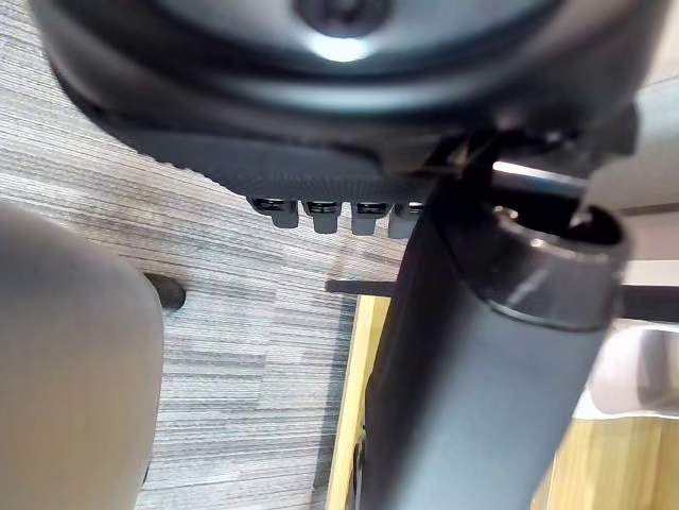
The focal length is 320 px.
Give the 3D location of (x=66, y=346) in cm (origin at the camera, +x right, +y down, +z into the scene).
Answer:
(-13.6, 3.6, 14.9)

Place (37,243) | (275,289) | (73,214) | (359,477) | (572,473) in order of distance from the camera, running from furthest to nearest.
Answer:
(275,289) > (73,214) > (572,473) > (37,243) > (359,477)

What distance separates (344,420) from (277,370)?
0.504ft

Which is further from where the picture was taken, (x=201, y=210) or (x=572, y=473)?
(x=201, y=210)

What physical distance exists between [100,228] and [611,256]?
0.588 m

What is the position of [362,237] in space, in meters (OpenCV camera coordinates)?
(0.017, -0.071, 0.673)

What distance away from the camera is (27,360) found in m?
0.127

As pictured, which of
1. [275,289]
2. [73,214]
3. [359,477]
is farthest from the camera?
[275,289]

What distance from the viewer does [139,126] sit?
5.2cm

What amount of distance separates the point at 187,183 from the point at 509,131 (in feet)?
1.851

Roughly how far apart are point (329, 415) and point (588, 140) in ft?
2.276

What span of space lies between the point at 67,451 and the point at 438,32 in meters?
0.209

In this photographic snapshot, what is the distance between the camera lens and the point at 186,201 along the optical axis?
0.515m

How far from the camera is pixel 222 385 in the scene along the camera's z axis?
555mm

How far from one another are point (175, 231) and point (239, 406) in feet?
1.062

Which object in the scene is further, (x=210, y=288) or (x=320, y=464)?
(x=320, y=464)

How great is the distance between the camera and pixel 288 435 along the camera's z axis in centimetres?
61.6

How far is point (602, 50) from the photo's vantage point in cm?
3.8

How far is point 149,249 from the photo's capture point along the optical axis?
0.495 m

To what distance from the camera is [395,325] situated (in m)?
0.057

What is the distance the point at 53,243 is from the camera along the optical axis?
0.161 metres

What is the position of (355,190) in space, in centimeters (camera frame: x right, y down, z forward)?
(0.0, -1.7, 6.7)

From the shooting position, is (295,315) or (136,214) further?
(295,315)
